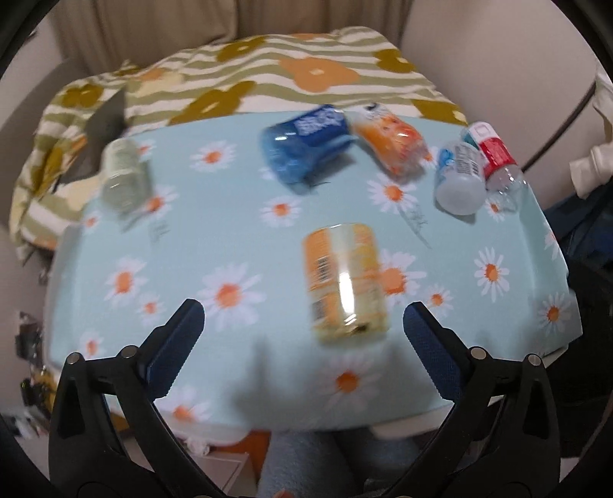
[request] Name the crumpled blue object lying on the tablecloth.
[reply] A crushed plastic bottle
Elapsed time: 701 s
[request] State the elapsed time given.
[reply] 701 s
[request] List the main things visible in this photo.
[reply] A daisy-patterned table with several bottles and a can-like container, a striped floral blanket, a curtain and two dark gripper fingers.
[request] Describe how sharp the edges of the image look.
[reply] Somewhat blurry
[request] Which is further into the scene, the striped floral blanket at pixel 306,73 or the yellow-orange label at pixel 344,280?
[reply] striped floral blanket
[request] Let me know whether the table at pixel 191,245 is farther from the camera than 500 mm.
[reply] No
